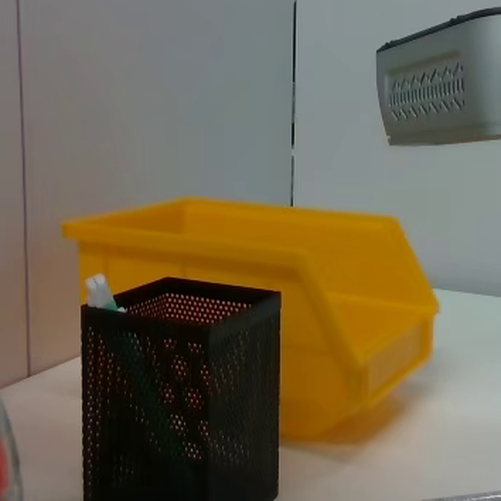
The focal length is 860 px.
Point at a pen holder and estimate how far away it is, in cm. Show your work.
Location: (180, 370)
Opposite edges: (82, 405), (278, 405)
Apparent span = 278 - 82 = 196 px
Actual span: about 9.6 cm
Distance from the camera = focal length * actual span / apparent span = 860 * 9.6 / 196 = 42.1 cm
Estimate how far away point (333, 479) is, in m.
0.472
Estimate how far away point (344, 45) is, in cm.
91.0
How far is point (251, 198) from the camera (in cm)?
88.4
